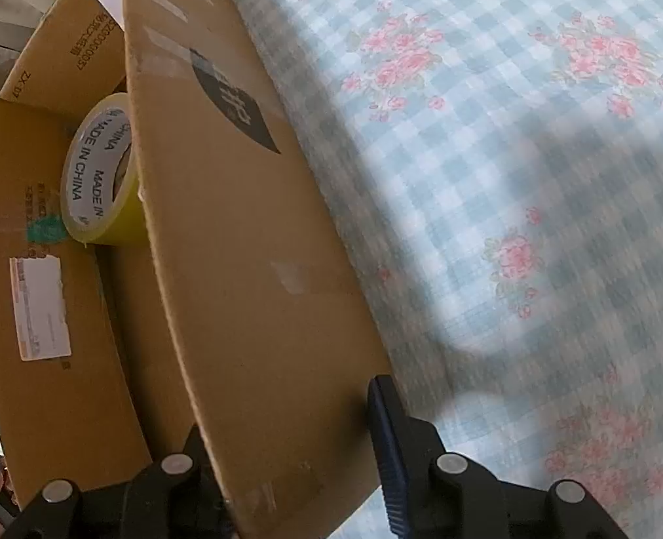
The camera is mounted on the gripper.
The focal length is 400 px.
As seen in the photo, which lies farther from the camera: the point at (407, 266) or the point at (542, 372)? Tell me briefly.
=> The point at (407, 266).
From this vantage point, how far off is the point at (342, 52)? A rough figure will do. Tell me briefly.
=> Roughly 0.29 metres from the viewpoint.
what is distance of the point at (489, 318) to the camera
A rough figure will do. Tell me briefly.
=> Close to 0.22 metres.
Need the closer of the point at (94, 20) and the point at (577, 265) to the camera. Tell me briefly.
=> The point at (577, 265) is the nearer one.
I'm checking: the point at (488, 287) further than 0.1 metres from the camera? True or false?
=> True.
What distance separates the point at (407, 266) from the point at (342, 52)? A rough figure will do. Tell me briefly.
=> Around 0.18 metres.
